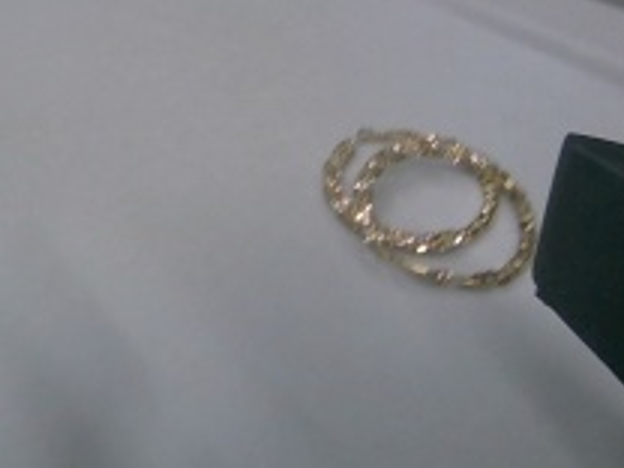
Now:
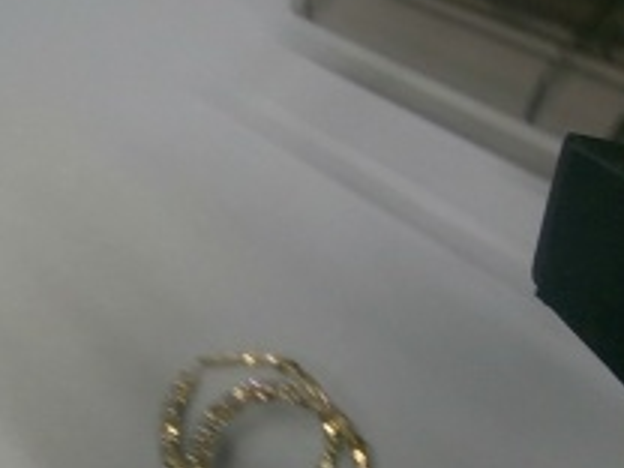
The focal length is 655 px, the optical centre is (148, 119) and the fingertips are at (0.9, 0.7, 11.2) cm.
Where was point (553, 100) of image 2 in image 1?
out of view
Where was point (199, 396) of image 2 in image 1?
[357, 160]
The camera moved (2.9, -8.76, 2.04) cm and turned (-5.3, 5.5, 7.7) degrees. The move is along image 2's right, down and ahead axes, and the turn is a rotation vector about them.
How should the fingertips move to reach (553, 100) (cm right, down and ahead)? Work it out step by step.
Match in image 1: out of view, so can't triangulate
Depth ≈ 16.4 cm
Right of the camera = (x − centre x) × depth ÷ focal length = (553 − 148) × 16.4 ÷ 655 = 10.1 cm
Down from the camera = (y − centre y) × depth ÷ focal length = (100 − 119) × 16.4 ÷ 655 = -0.5 cm
Offset = (right, down, depth) − fingertips = (10.1, -0.5, 16.4) − (0.9, 0.7, 11.2) = (9.2, -1.2, 5.2) cm
Between the fingers? no
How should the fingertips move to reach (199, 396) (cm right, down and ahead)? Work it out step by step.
Match in image 1: (357, 160)
Lens distortion: small
Without the rotation = (357, 160) rotated by (5.3, -5.5, -7.7) degrees = (289, 76)
Shift in y = 76 − 396 = -320 px
Pixels from centre = 76 − 119 = -43 px
Depth = (focal length × move down − pixels from centre × move ahead) ÷ shift = (655 × (-8.76) − (-43) × 2.04) ÷ (-320) = (-5737.8 − (-87.72)) ÷ (-320) = -5650.08 ÷ (-320) = 17.7 cm
Right of the camera = (x − centre x) × depth ÷ focal length = (199 − 148) × 17.7 ÷ 655 = 1.4 cm
Down from the camera = (y − centre y) × depth ÷ focal length = (396 − 119) × 17.7 ÷ 655 = 7.5 cm
Offset = (right, down, depth) − fingertips = (1.4, 7.5, 17.7) − (0.9, 0.7, 11.2) = (0.5, 6.8, 6.5) cm
Between the fingers? no
